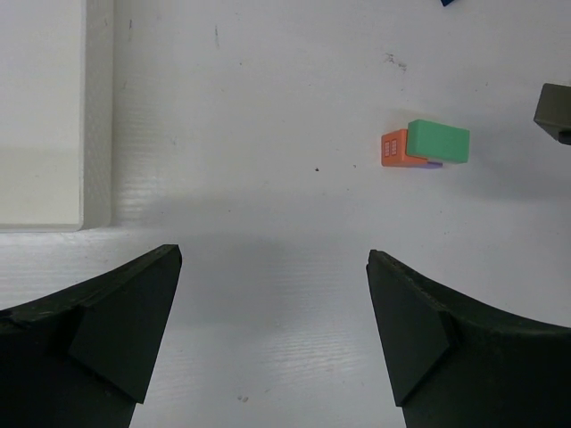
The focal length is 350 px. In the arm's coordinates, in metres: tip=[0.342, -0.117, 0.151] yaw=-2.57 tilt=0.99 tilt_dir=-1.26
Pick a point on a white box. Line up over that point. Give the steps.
White box: pixel (56, 44)
Where the gripper would land: (214, 247)
Gap right in the picture: about -0.114 m
Gap up in the picture: about 0.140 m
Picture right, in the arm's axes = (cos(yaw), sin(yaw)) = (cos(-2.57), sin(-2.57)) = (-0.841, -0.541)
Picture up, in the arm's axes = (-sin(yaw), cos(yaw)) = (0.541, -0.841)
Move = gap right * picture right + gap up * picture up = -0.114 * (-0.841, -0.541) + 0.140 * (0.541, -0.841) = (0.172, -0.056) m
Goal = tip + move = (0.342, -0.117) + (0.172, -0.056) = (0.514, -0.173) m
Distance to move = sqrt(0.172^2 + (-0.056)^2) = 0.181 m
Lined up before moving (within 0.02 m)? 0.181 >= 0.02, so no
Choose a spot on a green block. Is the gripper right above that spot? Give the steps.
Green block: pixel (437, 142)
Where the gripper would land: (214, 247)
Gap right in the picture: about 0.180 m
Gap up in the picture: about 0.092 m
Picture right, in the arm's axes = (cos(yaw), sin(yaw)) = (cos(-2.57), sin(-2.57)) = (-0.841, -0.541)
Picture up, in the arm's axes = (-sin(yaw), cos(yaw)) = (0.541, -0.841)
Move = gap right * picture right + gap up * picture up = 0.180 * (-0.841, -0.541) + 0.092 * (0.541, -0.841) = (-0.102, -0.175) m
Goal = tip + move = (0.342, -0.117) + (-0.102, -0.175) = (0.240, -0.292) m
Distance to move = sqrt((-0.102)^2 + (-0.175)^2) = 0.203 m
Lined up (within 0.02 m)? 0.203 >= 0.02, so no
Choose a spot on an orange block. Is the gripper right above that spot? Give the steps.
Orange block: pixel (393, 143)
Where the gripper would land: (214, 247)
Gap right in the picture: about 0.155 m
Gap up in the picture: about 0.094 m
Picture right, in the arm's axes = (cos(yaw), sin(yaw)) = (cos(-2.57), sin(-2.57)) = (-0.841, -0.541)
Picture up, in the arm's axes = (-sin(yaw), cos(yaw)) = (0.541, -0.841)
Move = gap right * picture right + gap up * picture up = 0.155 * (-0.841, -0.541) + 0.094 * (0.541, -0.841) = (-0.080, -0.163) m
Goal = tip + move = (0.342, -0.117) + (-0.080, -0.163) = (0.262, -0.280) m
Distance to move = sqrt((-0.080)^2 + (-0.163)^2) = 0.182 m
Lined up (within 0.02 m)? 0.182 >= 0.02, so no
